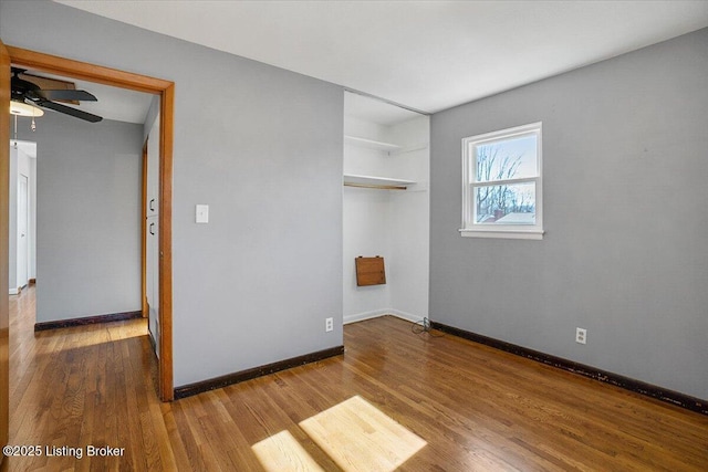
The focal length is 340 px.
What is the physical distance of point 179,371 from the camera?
93.6 inches

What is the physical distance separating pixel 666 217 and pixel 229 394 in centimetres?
335

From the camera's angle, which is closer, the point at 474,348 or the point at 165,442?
the point at 165,442

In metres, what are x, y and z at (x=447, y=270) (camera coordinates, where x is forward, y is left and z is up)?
(3.86, -1.06, -0.39)

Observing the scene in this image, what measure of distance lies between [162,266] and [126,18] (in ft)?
5.23

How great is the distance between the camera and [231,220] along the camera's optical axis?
8.52ft

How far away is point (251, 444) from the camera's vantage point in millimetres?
1873

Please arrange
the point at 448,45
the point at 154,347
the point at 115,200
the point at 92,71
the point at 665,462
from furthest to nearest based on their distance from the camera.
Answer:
the point at 115,200 → the point at 154,347 → the point at 448,45 → the point at 92,71 → the point at 665,462

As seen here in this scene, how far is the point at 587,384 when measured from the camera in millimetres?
2623

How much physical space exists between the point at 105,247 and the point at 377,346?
3.56m

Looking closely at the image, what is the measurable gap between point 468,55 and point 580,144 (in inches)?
46.8

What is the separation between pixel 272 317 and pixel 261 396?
61cm

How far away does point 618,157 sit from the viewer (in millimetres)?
2604

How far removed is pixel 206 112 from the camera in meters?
2.47

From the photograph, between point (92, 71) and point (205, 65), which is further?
point (205, 65)

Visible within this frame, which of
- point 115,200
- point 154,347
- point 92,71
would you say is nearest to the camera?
point 92,71

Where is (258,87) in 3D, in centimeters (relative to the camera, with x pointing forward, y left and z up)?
(271, 76, 118)

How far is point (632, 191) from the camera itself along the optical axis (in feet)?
8.36

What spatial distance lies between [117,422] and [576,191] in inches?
146

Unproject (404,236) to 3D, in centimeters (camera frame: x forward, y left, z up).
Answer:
(438, -65, 0)

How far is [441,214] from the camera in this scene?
154 inches

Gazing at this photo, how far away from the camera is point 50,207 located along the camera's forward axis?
3.92 metres

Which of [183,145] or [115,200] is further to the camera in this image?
[115,200]
